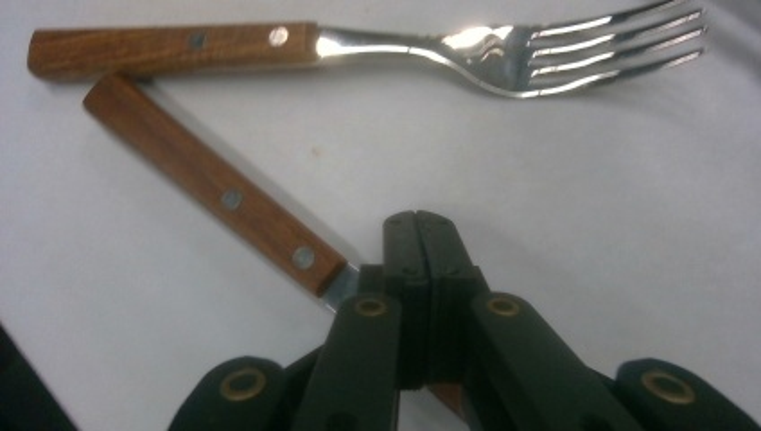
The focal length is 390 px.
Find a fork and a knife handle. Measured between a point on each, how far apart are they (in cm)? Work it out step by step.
Fork: at (526, 61), depth ~ 12.0 cm
Knife handle: at (128, 112), depth ~ 11.9 cm
Difference in the image plane ~ 12.3 cm
Depth difference = 12.0 - 11.9 = 0.1 cm
Total distance = sqrt(difference in the image plane**2 + depth difference**2) = sqrt(12.3**2 + 0.1**2) = 12.3 cm
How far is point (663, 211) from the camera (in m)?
0.109
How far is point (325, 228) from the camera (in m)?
0.119
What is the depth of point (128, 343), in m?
0.119
